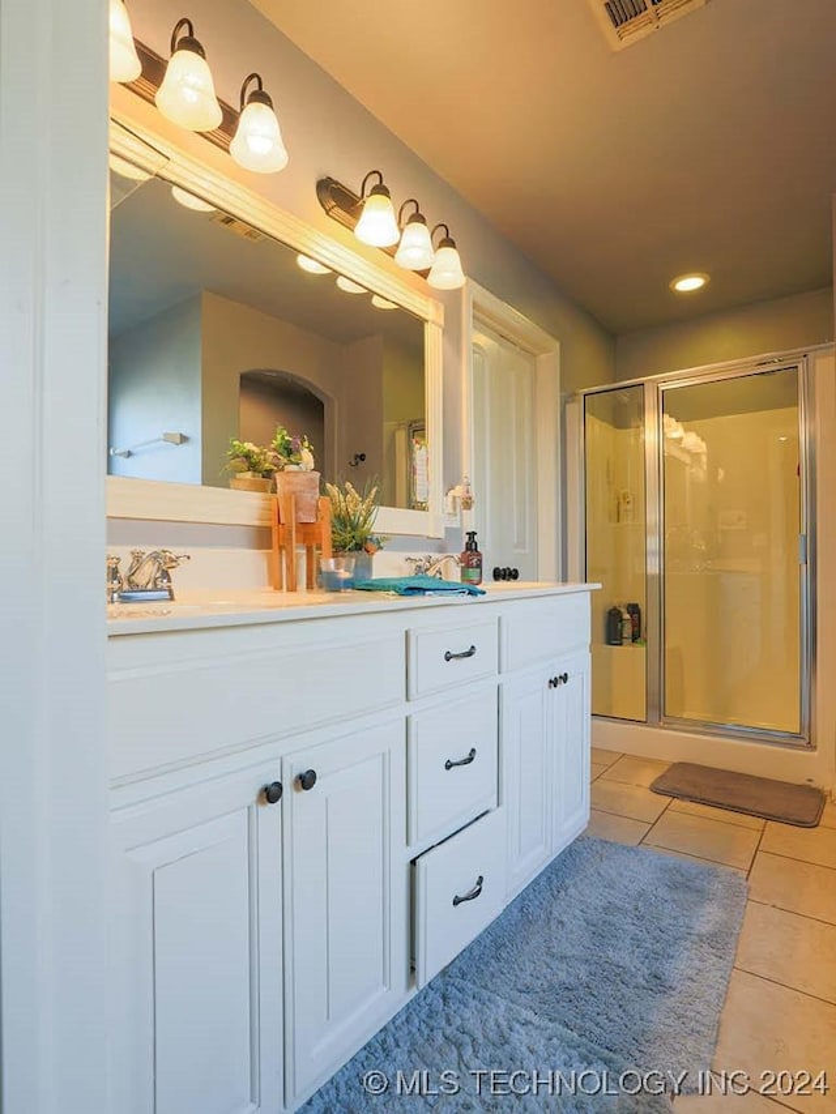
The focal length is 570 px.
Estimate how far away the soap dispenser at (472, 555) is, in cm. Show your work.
Endpoints: (471, 530), (471, 585)
Actual size ≈ 19.4 cm
Size in the image = 585 - 530 = 55 px
Distance = focal length · actual size / size in the image = 570 · 19.4 / 55 = 201.1 cm
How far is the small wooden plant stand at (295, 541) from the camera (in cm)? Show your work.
Endpoints: (291, 495), (288, 592)
Actual size ≈ 24.8 cm
Size in the image = √((291 - 288)² + (592 - 495)²) = 97 px
Distance = focal length · actual size / size in the image = 570 · 24.8 / 97 = 145.7 cm
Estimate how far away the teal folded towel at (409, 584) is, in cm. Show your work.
Endpoints: (350, 586), (482, 587)
Actual size ≈ 32.0 cm
Size in the image = √((482 - 350)² + (587 - 586)²) = 132 px
Distance = focal length · actual size / size in the image = 570 · 32.0 / 132 = 138.2 cm
